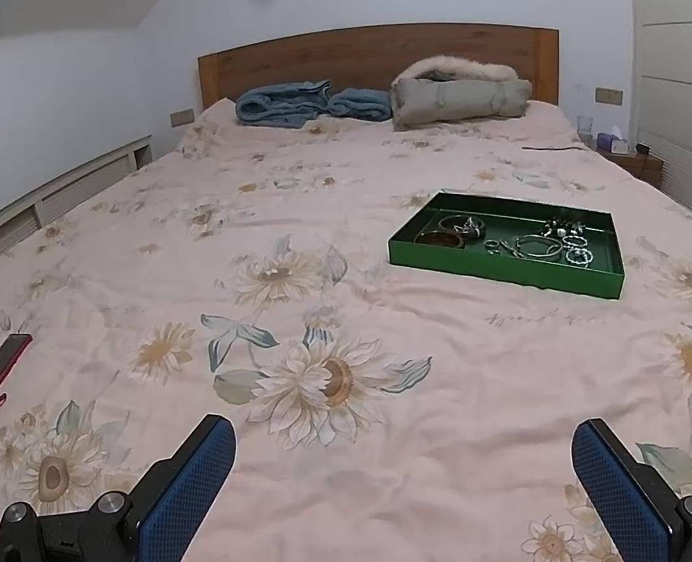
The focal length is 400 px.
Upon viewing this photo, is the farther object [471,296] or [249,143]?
[249,143]

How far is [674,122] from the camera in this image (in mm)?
1256

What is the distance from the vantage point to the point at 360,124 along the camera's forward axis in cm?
155.1

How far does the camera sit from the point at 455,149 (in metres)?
1.127

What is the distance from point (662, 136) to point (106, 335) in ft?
7.200

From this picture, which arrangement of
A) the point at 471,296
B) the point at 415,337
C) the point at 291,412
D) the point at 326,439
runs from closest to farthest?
the point at 326,439, the point at 291,412, the point at 415,337, the point at 471,296

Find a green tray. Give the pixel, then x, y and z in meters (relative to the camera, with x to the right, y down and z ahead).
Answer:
[508,269], at (0.193, -0.015, 0.447)

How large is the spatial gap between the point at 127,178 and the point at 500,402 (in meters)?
1.528

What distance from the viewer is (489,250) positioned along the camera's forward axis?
1.741ft

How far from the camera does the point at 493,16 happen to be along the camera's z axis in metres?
1.549

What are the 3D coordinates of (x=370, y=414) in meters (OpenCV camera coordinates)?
(0.018, 0.107, 0.306)

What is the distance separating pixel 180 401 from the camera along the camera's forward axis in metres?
0.335

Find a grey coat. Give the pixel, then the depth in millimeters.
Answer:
[460,96], 1347 millimeters

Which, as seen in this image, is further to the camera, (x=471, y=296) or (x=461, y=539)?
(x=471, y=296)

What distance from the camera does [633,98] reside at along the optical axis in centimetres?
156.9

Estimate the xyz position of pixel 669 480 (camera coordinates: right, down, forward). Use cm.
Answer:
(23.1, 14.6, 19.0)

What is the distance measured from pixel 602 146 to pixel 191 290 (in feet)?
6.094

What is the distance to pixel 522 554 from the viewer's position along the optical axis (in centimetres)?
18.4

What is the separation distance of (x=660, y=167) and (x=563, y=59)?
0.735 meters

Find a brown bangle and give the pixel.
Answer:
[442,238]
